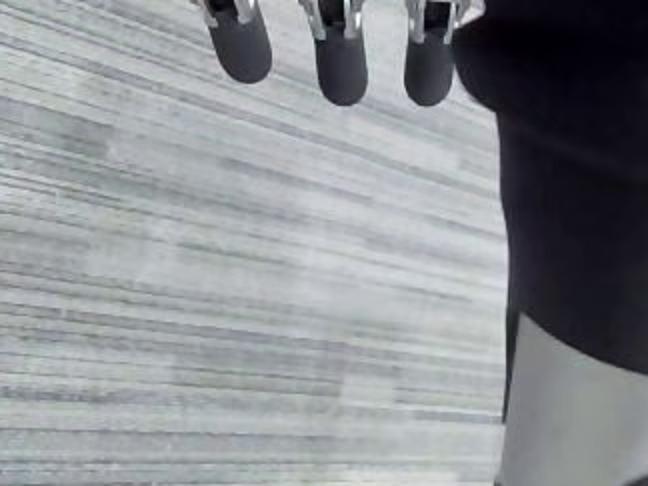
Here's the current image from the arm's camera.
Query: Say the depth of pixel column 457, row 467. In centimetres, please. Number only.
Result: 76.6
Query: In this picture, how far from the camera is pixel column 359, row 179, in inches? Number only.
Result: 27.3
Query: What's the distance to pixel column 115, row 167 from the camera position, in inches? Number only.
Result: 23.8
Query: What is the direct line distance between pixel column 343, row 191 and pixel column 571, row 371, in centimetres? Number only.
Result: 62.3
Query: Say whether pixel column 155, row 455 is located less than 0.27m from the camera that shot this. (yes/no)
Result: No
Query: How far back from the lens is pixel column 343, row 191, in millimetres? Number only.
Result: 688
